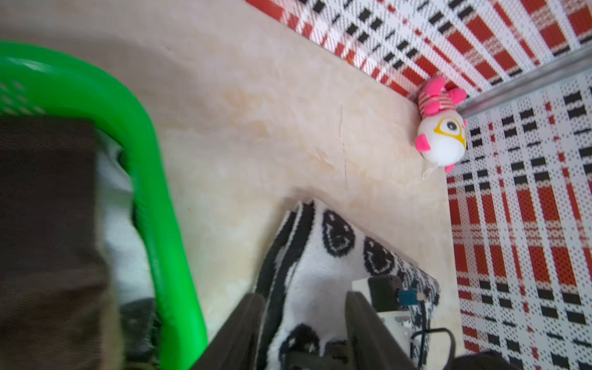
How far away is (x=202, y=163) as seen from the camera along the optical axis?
268 mm

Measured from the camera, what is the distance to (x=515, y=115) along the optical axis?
1.653ft

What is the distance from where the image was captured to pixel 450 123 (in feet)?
1.482

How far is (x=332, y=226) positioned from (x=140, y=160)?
23.1 cm

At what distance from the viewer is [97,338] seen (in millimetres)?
155

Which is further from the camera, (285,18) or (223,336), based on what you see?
(285,18)

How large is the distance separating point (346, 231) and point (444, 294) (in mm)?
334

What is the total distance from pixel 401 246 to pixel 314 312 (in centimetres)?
24.0

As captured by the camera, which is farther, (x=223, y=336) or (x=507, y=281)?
(x=507, y=281)

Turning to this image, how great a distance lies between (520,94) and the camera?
1.613 feet

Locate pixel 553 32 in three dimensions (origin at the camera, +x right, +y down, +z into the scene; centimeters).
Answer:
(48.7, -27.1, 38.5)

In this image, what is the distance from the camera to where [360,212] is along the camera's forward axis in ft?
1.244

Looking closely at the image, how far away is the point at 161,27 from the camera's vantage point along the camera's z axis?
0.900ft

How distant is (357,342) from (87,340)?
18.8 centimetres

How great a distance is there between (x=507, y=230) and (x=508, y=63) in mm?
354

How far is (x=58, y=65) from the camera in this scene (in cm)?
14.4

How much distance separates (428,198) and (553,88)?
34.8cm

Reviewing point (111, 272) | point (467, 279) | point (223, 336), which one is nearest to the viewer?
point (223, 336)

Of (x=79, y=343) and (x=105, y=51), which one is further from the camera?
(x=105, y=51)

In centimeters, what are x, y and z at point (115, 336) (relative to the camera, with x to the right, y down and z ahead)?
(-13.4, 10.5, 16.3)

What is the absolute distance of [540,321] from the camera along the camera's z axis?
0.426m

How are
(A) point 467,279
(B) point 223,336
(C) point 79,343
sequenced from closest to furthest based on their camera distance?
(B) point 223,336 → (C) point 79,343 → (A) point 467,279

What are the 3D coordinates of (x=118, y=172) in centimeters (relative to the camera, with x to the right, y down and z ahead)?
(-15.2, -1.0, 18.5)
